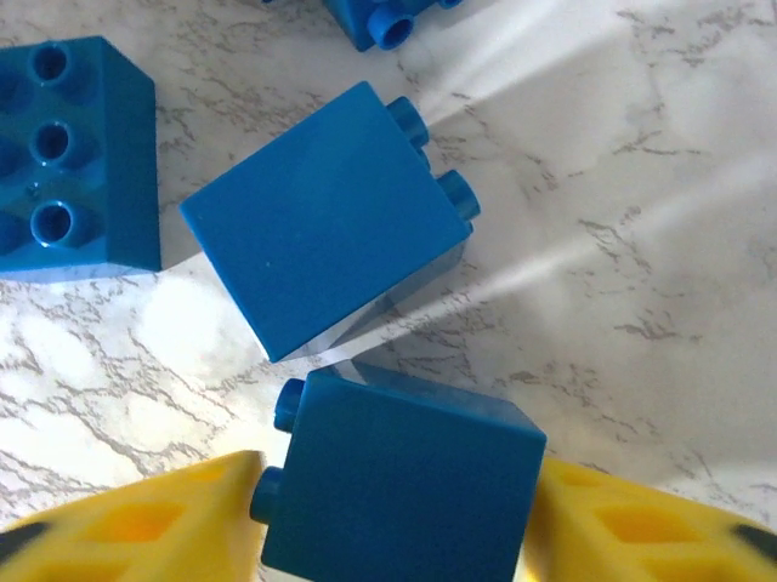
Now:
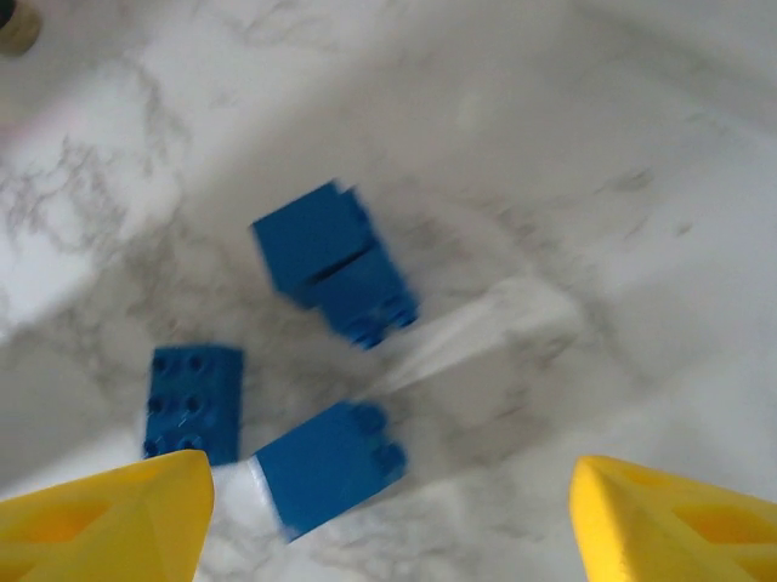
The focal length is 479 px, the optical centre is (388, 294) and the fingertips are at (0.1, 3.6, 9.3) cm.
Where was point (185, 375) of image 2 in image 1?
[33, 100]
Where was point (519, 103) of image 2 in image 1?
out of view
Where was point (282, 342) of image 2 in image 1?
[225, 61]
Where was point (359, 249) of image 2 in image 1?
out of view
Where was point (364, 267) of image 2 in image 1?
out of view
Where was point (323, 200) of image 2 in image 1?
out of view
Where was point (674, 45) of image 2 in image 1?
out of view
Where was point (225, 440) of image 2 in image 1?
[130, 226]
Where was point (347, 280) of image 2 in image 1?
out of view
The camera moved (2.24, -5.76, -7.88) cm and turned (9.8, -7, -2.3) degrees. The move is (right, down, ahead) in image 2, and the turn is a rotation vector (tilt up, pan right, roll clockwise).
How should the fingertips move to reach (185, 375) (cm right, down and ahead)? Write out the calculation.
Match in image 1: (33, 100)
Lens distortion: small
Without the rotation = (33, 100) rotated by (-9.8, 7, 2.3) degrees = (137, 189)
Parallax in y = 189 - 375 = -186 px
Pixels from centre = 189 - 294 = -105 px
Depth = (focal length · move down - pixels from centre · move ahead) / parallax = (479 · (-5.76) - (-105) · (-7.88)) / (-186) = (-2759.04 - 827.4) / (-186) = -3586.44 / (-186) = 19.3 cm
Right of the camera = (x - centre x) · depth / focal length = (185 - 388) · 19.3 / 479 = -8.2 cm
Down from the camera = (y - centre y) · depth / focal length = (375 - 294) · 19.3 / 479 = 3.3 cm
Offset = (right, down, depth) - fingertips = (-8.2, 3.3, 19.3) - (0.1, 3.6, 9.3) = (-8.3, -0.3, 10.0) cm
Is that point where the fingertips would close? no
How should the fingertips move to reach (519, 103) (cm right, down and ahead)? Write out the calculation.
Match in image 1: out of view, so can't triangulate
Estimated depth ≈ 20.8 cm
Right of the camera = (x - centre x) · depth / focal length = (519 - 388) · 20.8 / 479 = 5.7 cm
Down from the camera = (y - centre y) · depth / focal length = (103 - 294) · 20.8 / 479 = -8.3 cm
Offset = (right, down, depth) - fingertips = (5.7, -8.3, 20.8) - (0.1, 3.6, 9.3) = (5.6, -11.9, 11.5) cm
Is that point where the fingertips would close? no
